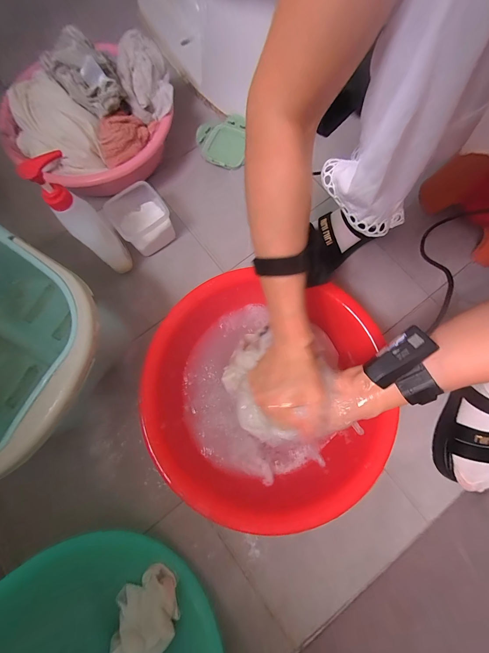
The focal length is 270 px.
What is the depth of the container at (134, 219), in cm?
57.1
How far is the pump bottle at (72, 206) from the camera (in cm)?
45.9
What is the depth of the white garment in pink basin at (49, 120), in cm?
51.3
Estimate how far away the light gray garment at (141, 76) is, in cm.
53.7
